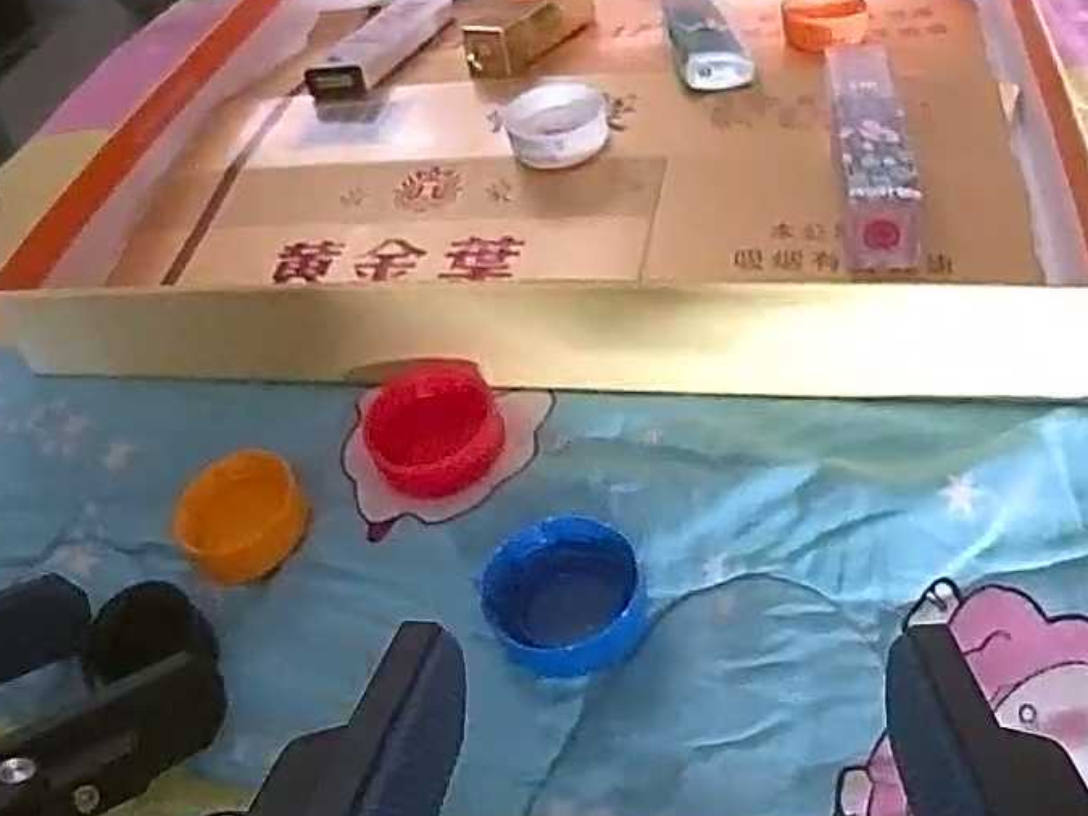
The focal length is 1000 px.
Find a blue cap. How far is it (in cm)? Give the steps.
Pixel: (561, 591)
Edges: (489, 624), (642, 573)
Apparent span = sqrt((642 - 489)^2 + (624 - 573)^2) = 161 px
True span: about 3.0 cm
Depth = focal length * true span / apparent span = 1000 * 3.0 / 161 = 18.6 cm
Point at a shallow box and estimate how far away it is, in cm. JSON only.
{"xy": [542, 357], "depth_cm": 22.2}
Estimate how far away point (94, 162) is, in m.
0.28
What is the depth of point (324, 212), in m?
0.29
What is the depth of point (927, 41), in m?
0.32
